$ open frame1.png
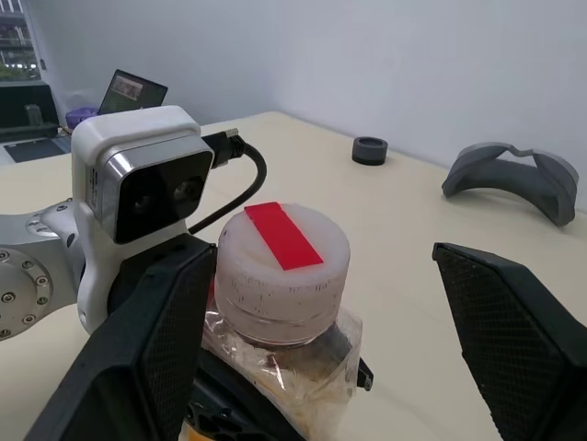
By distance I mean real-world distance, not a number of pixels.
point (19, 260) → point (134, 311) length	15.0 cm
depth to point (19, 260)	17.4 cm
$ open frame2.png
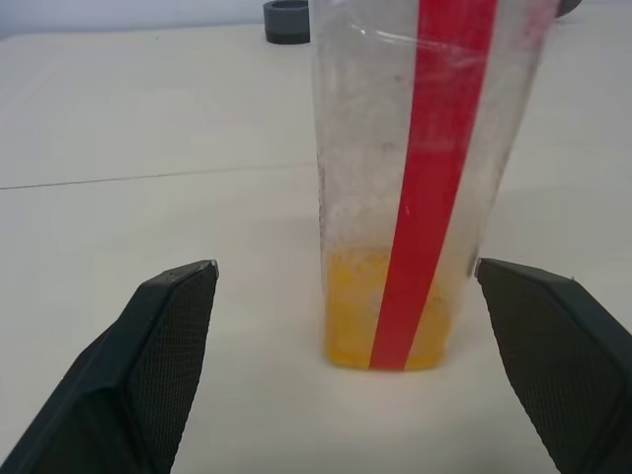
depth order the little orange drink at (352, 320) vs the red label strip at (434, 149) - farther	the little orange drink
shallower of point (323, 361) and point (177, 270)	point (177, 270)
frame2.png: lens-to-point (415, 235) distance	9.8 cm
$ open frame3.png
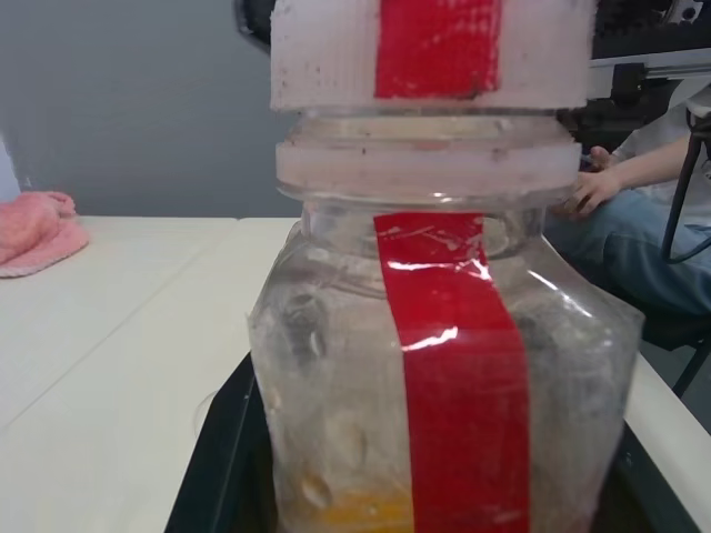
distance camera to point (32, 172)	68.6 cm
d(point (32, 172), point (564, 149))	83.7 cm
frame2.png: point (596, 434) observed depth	6.2 cm
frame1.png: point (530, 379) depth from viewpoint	6.5 cm
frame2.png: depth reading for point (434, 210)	9.4 cm
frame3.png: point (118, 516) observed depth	20.2 cm
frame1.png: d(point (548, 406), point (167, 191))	12.6 cm
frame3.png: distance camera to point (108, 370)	30.7 cm
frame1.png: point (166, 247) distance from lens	15.5 cm
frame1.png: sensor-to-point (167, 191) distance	13.7 cm
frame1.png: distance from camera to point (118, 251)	14.9 cm
